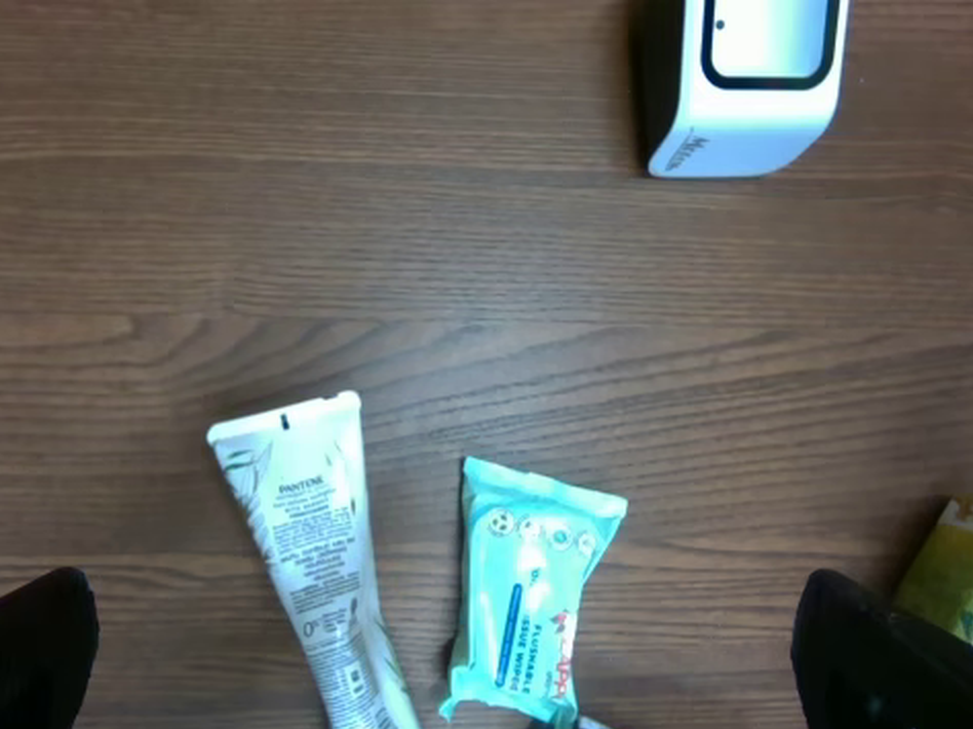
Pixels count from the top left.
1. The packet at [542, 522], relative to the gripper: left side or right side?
I'm going with right.
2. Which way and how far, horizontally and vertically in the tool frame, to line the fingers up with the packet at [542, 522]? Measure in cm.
The sideways and vertical offset from the gripper's axis to the packet at [542, 522] is 5.1 cm to the right and 12.8 cm down.
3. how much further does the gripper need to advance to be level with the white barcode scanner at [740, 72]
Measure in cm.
Roughly 29.8 cm.
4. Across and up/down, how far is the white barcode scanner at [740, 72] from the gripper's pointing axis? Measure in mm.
Move the gripper 155 mm to the right and 61 mm up.
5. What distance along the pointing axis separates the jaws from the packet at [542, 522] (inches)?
7.0 in in the pointing direction.
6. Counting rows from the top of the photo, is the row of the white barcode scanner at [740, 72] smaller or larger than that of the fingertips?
The row number is smaller for the white barcode scanner at [740, 72].
